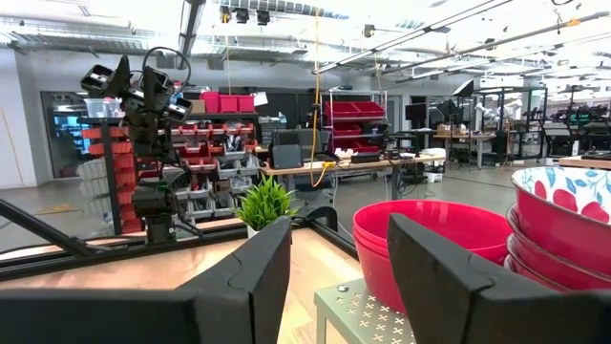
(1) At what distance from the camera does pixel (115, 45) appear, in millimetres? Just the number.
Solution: 4635
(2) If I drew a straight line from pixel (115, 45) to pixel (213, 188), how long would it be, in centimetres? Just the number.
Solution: 377.7
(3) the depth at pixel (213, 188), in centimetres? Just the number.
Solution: 235.6
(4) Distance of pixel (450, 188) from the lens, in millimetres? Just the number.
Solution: 3967
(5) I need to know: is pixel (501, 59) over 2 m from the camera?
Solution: Yes
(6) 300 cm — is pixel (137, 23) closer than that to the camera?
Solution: No
